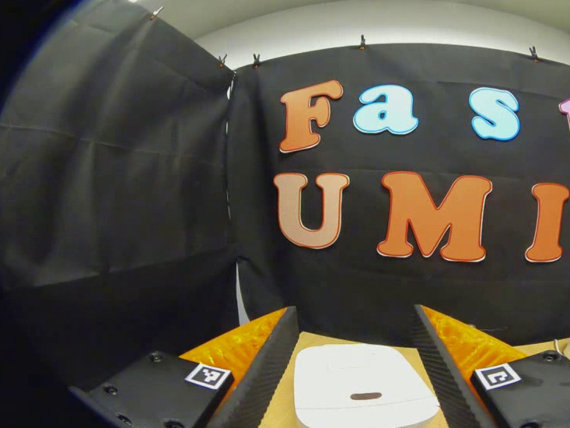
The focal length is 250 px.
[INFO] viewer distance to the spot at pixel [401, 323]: 722 mm
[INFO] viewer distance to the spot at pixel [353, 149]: 824 mm
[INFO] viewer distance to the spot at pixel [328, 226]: 876 mm
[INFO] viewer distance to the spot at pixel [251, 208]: 1071 mm
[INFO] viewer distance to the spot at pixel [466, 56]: 573 mm
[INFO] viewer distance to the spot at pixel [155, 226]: 764 mm
